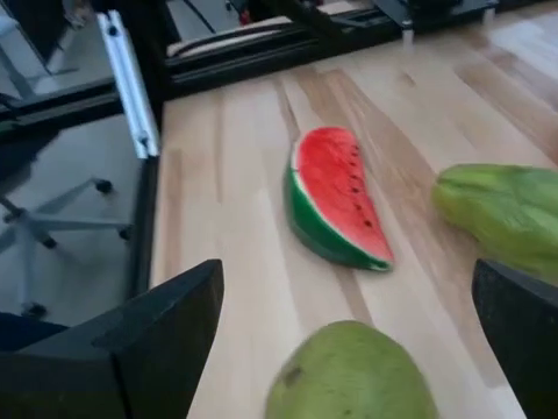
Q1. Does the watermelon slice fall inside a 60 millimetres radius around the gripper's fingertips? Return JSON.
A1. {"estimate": false}

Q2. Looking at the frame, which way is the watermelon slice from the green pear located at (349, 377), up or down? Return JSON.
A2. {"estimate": "up"}

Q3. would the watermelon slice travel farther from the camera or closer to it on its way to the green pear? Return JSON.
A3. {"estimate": "closer"}

